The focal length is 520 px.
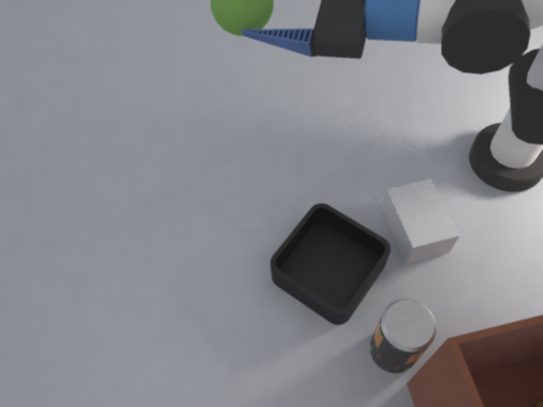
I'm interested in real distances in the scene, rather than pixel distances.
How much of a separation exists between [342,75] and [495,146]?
0.313 metres

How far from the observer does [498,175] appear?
0.830 metres

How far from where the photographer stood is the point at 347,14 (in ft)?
2.039

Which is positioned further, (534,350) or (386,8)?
(534,350)

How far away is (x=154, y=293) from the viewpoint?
787 millimetres

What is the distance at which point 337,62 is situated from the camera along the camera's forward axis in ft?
3.322

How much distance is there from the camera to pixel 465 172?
0.875 meters

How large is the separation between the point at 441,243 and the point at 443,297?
0.079m

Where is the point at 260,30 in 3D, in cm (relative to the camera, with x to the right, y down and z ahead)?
(-1.3, -21.9, 66.2)

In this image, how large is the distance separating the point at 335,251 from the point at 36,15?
824mm

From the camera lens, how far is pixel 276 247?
81.8 cm

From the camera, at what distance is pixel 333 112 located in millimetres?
950

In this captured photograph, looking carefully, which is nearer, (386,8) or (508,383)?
(386,8)

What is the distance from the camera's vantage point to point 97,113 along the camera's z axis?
0.971 meters

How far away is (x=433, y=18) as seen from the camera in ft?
1.951

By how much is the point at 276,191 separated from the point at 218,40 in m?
0.379

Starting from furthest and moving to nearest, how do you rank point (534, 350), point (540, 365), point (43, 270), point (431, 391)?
point (43, 270)
point (540, 365)
point (534, 350)
point (431, 391)

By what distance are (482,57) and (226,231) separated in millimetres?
446

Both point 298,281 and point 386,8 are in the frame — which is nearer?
point 386,8

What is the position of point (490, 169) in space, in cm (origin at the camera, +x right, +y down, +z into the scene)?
(35.1, -5.5, 83.5)

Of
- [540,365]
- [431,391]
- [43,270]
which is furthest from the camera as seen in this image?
[43,270]

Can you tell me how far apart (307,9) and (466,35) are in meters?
0.576

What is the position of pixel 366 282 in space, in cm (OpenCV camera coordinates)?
(13.2, 11.1, 73.1)
